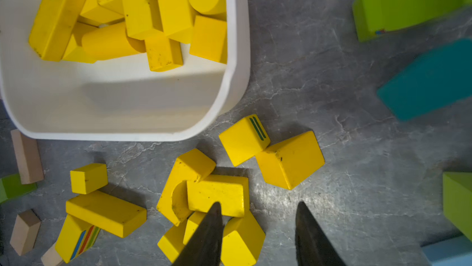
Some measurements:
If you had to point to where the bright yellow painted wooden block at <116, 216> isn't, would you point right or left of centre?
right
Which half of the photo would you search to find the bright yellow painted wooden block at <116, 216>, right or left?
left
